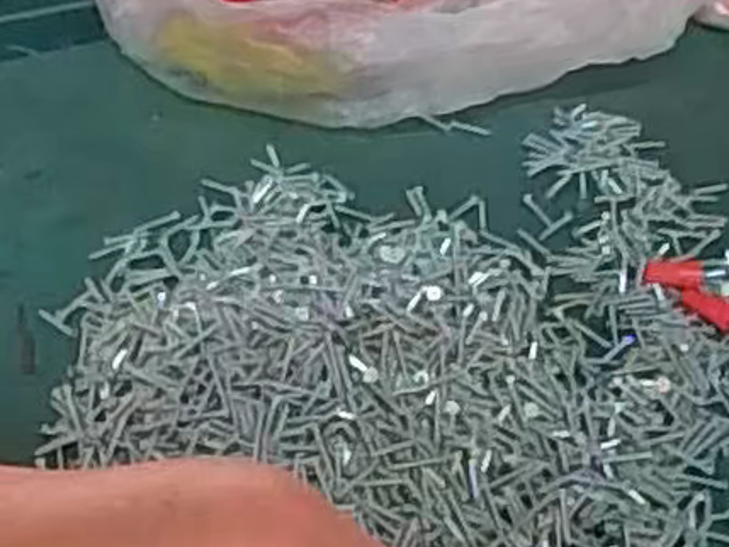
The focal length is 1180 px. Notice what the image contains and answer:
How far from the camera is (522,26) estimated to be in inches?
20.75

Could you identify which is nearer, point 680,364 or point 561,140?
point 680,364

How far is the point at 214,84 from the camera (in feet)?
1.829

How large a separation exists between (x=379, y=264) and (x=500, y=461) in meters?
0.096

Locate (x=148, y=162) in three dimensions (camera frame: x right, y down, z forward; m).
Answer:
(-0.099, -0.052, 0.538)

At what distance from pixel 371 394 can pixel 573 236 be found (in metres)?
0.146

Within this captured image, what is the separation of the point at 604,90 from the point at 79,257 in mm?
280

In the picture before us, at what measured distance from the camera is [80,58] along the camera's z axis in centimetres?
59.2

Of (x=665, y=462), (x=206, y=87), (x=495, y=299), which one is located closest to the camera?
(x=665, y=462)

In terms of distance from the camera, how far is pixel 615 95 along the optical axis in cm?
60.3

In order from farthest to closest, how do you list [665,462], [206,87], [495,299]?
[206,87] > [495,299] > [665,462]

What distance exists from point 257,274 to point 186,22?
144 mm

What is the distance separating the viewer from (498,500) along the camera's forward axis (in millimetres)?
413

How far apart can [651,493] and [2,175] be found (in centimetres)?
30.6

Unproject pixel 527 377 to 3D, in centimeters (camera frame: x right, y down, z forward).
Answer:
(6.1, 3.9, 44.8)

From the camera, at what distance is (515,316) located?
47.8cm

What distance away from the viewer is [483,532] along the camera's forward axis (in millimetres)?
405

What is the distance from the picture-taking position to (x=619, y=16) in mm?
540

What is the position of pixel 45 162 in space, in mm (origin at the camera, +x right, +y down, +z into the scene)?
(-146, -51, 534)

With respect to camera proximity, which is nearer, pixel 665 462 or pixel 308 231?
pixel 665 462

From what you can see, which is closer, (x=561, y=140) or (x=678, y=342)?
(x=678, y=342)

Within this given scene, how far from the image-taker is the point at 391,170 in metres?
0.546

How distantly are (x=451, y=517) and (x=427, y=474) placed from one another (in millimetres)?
16
